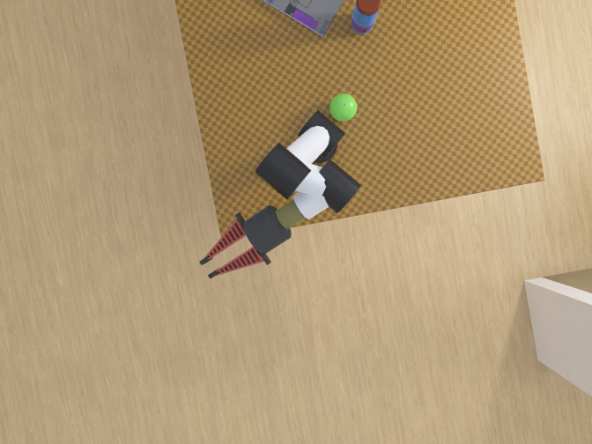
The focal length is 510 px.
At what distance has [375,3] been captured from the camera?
3.600 ft

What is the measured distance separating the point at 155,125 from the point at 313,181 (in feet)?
4.158

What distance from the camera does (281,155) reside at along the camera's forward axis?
85.3 centimetres

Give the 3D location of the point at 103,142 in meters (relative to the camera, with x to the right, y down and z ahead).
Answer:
(-0.737, -0.306, 1.973)

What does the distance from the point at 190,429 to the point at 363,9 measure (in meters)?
1.659

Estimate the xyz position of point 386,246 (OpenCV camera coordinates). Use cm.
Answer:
(34.8, 9.3, 197.1)

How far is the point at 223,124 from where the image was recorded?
124.7 cm

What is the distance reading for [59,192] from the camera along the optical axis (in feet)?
6.507

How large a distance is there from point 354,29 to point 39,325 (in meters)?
1.629

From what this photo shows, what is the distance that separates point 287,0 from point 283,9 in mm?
23

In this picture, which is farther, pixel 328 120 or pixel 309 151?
pixel 328 120

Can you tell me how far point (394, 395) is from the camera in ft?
6.543

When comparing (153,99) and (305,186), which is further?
(153,99)

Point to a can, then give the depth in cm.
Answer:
(365, 15), 110.7 cm

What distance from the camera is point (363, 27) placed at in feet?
3.882

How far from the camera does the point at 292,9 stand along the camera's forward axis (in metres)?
1.217

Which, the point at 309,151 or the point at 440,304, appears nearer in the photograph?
the point at 309,151

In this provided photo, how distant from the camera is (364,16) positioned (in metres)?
1.113
